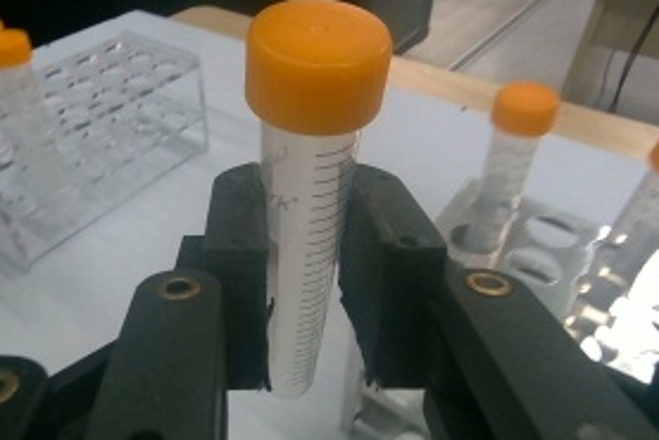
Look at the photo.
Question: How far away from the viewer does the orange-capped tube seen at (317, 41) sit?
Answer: 0.070 meters.

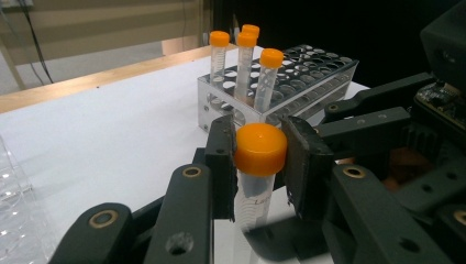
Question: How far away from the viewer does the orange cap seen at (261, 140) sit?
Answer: 0.090 meters.

